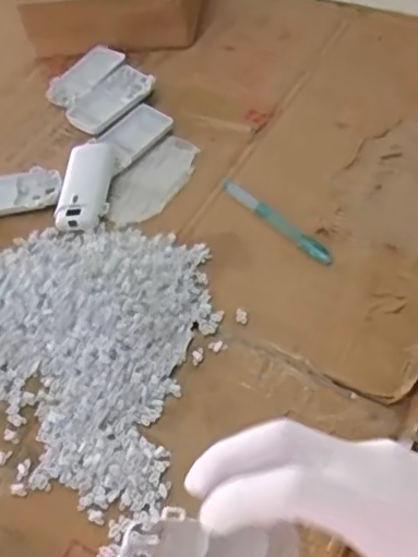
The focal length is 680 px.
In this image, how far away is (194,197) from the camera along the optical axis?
0.613 meters

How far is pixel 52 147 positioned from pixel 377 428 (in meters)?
0.420

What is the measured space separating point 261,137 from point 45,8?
0.280 metres

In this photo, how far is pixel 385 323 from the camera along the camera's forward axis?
1.685 feet

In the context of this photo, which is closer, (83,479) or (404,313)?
(83,479)

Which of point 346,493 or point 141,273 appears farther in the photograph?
point 141,273

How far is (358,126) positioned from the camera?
64.3cm

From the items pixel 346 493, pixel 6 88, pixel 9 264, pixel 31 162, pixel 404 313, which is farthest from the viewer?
pixel 6 88

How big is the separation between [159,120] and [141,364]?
27.5 centimetres

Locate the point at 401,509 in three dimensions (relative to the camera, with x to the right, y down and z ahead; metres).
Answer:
(0.083, 0.100, 0.288)

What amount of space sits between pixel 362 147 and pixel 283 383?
25.4cm

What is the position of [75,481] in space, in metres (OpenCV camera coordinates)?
(-0.091, 0.139, 0.468)

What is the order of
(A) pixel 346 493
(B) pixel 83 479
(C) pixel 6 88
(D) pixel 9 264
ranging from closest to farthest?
(A) pixel 346 493 → (B) pixel 83 479 → (D) pixel 9 264 → (C) pixel 6 88

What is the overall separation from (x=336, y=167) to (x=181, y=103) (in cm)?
18.0

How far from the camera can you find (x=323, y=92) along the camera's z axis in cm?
68.3

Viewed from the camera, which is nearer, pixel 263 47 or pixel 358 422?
pixel 358 422

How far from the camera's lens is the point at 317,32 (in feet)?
2.385

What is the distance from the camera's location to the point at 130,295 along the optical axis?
0.523 meters

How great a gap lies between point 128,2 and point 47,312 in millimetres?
363

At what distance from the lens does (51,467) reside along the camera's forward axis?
18.71 inches

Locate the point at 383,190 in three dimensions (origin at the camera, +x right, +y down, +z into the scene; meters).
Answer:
(0.153, -0.078, 0.586)

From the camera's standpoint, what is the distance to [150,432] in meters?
0.486

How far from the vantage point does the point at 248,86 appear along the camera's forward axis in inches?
27.48
